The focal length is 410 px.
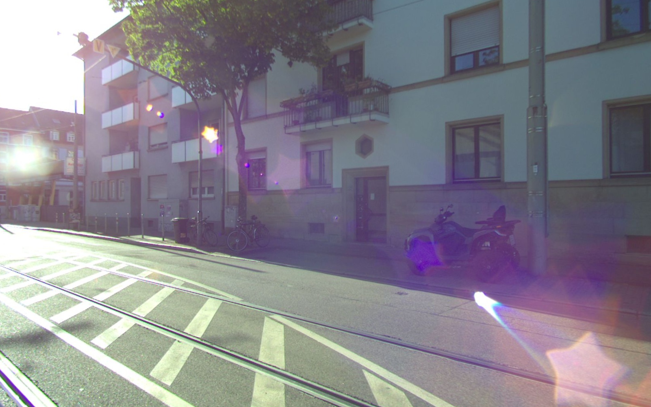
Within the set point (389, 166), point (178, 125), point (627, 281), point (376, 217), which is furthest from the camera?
point (178, 125)

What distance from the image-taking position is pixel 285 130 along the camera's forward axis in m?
16.1

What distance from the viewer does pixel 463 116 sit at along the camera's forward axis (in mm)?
11629

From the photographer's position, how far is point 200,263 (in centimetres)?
1101

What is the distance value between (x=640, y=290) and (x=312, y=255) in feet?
26.2

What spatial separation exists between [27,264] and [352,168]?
9.90 meters

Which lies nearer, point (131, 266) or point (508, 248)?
point (508, 248)

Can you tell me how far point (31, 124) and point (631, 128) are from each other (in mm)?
92573

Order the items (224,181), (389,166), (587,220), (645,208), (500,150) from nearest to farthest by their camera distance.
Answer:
(645,208), (587,220), (500,150), (389,166), (224,181)

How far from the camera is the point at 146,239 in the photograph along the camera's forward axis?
17918 millimetres

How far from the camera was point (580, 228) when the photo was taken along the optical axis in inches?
390

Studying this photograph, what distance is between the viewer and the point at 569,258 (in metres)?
10.0

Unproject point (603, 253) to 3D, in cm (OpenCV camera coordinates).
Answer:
(635, 110, 965)

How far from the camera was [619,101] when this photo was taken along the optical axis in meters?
9.42

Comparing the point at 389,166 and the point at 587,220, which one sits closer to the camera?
the point at 587,220

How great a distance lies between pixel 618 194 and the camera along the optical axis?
9.45 metres

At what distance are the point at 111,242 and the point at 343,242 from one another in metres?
10.7

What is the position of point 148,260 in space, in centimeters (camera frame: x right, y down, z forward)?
(-514, 161, 1156)

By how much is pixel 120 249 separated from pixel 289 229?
21.1ft

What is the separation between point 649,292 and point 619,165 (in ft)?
12.0

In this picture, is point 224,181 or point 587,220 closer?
point 587,220

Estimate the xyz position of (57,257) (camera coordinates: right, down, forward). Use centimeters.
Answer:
(-804, 159, 1178)

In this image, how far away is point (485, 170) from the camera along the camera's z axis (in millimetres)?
11778
